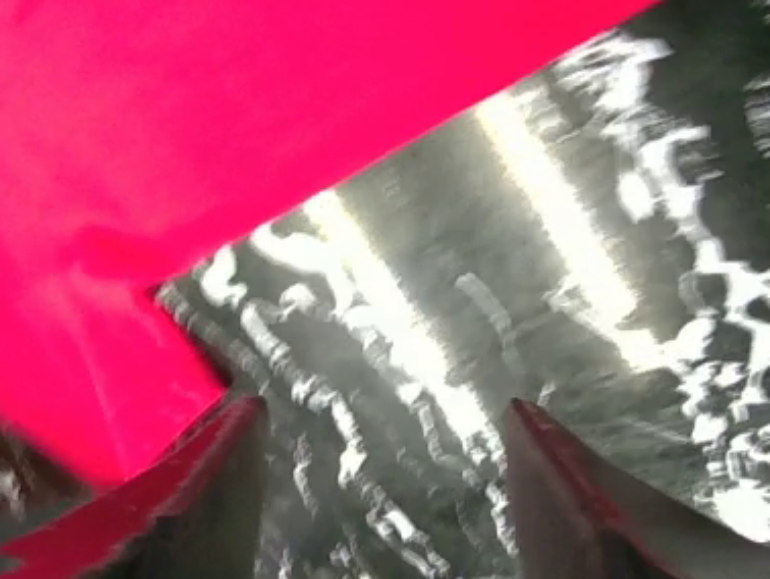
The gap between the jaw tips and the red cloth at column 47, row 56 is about 239 millimetres.
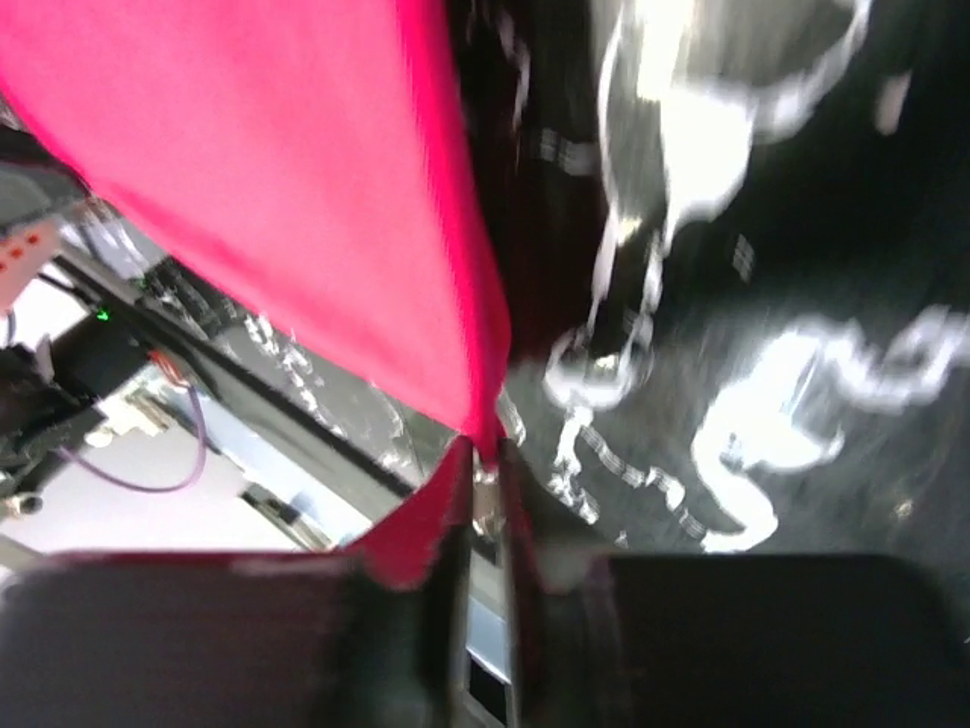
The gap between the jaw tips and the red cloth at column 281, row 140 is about 84 millimetres.
